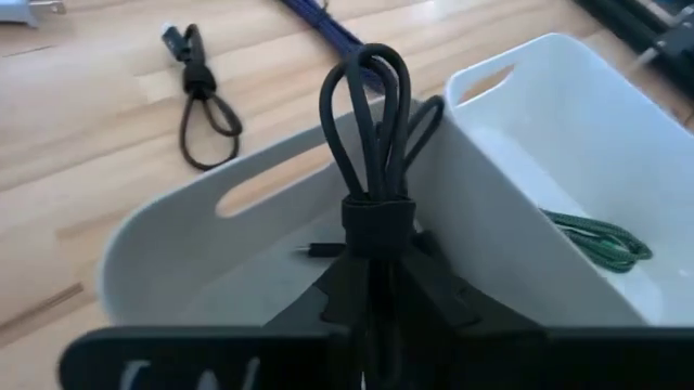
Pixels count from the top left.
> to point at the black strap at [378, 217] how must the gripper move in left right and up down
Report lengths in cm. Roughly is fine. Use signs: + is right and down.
[0, -2]
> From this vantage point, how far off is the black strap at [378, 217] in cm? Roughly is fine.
9
